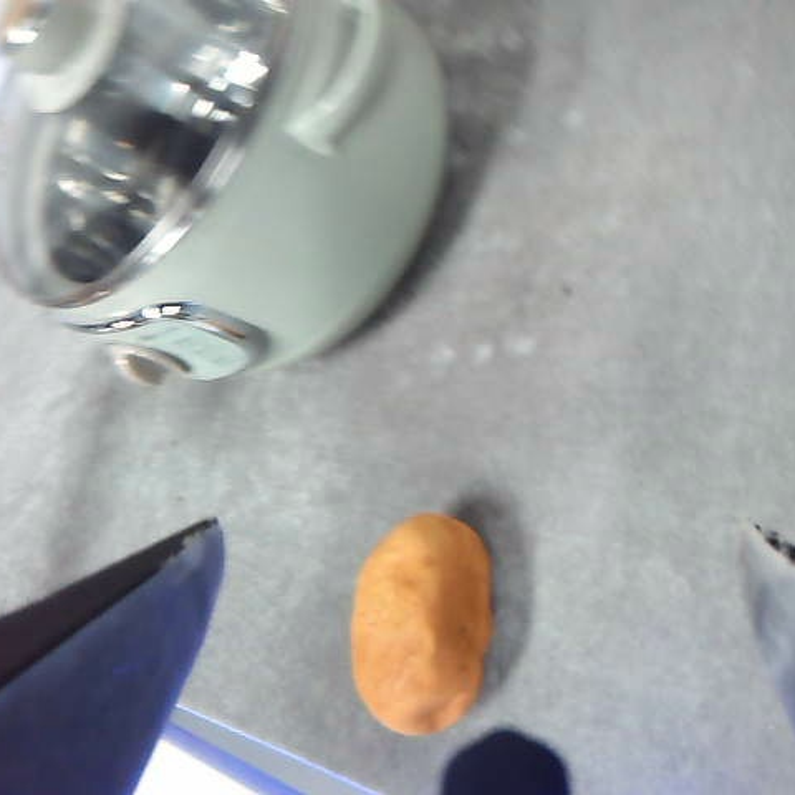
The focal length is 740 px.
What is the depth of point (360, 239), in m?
0.385
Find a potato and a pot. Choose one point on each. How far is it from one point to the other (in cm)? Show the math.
Potato: at (421, 621), depth ≈ 31.5 cm
Pot: at (227, 184), depth ≈ 32.7 cm
Offset in the image plane ≈ 20.6 cm
Depth offset = 32.7 - 31.5 = 1.2 cm
Total distance = sqrt(offset in the image plane^2 + depth offset^2) = sqrt(20.6^2 + 1.2^2) = 20.6 cm
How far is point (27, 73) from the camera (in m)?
0.352
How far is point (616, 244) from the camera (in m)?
0.370
